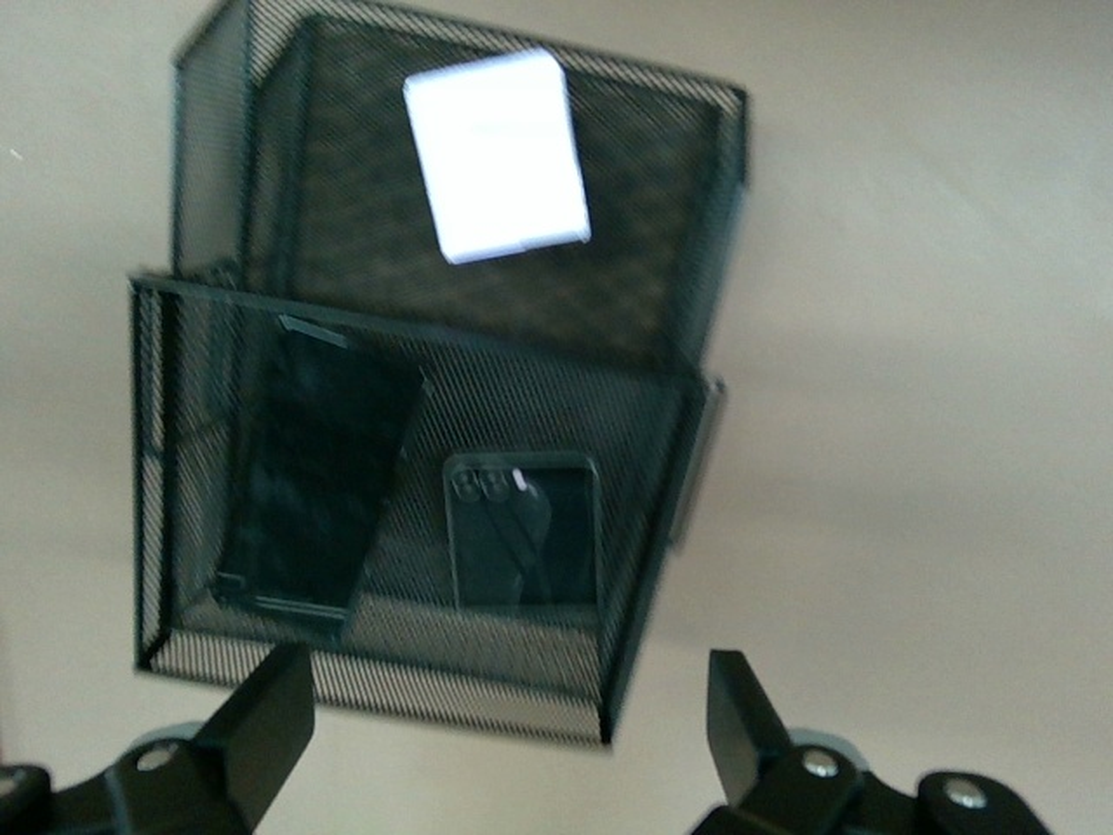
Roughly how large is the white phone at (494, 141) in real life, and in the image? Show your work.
Actual size ~ 11.0 cm
Edges: (479, 60), (516, 253)
Size in pixels = sqrt((516 - 479)**2 + (253 - 60)**2) = 197 px
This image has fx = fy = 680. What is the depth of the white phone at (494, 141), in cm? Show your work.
Depth = focal length * actual size / size in pixels = 680 * 11.0 / 197 = 38.0 cm
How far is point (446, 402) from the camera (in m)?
0.426
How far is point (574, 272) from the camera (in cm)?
42.2
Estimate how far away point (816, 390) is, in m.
0.446
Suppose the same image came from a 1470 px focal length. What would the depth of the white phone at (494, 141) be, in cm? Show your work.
Depth = focal length * actual size / size in pixels = 1470 * 11.0 / 197 = 82.1 cm
